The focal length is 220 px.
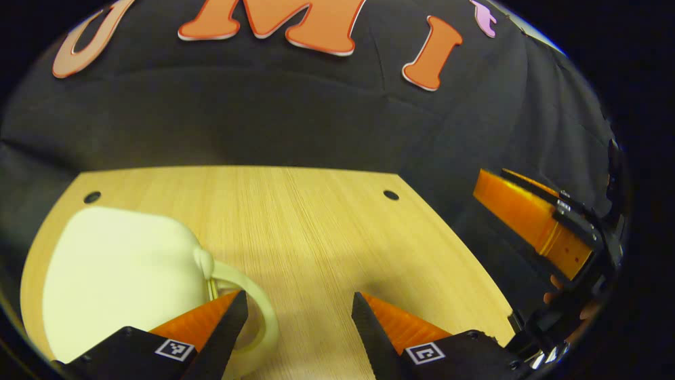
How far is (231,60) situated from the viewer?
1.113ft

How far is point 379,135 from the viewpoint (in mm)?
604

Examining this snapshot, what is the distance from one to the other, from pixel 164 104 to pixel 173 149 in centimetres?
14.5

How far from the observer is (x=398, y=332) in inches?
3.39

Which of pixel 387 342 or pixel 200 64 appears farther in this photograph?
pixel 200 64

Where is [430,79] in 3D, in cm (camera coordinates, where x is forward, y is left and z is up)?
(50.0, -27.5, 35.5)

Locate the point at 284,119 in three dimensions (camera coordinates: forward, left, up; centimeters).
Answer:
(49.1, 12.2, 19.8)

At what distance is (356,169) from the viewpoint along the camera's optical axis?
2.232 feet

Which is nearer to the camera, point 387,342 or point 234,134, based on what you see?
point 387,342

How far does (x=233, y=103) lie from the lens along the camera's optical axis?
42.0cm

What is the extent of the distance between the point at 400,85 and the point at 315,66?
22.7 cm

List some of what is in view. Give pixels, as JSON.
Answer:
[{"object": "table", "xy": [304, 233]}]

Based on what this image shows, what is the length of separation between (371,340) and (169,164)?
619mm

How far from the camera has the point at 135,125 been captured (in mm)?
338

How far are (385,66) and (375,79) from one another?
51mm

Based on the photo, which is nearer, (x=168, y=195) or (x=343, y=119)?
(x=168, y=195)

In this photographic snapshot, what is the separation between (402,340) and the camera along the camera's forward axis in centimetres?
7.8

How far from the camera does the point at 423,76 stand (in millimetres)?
485
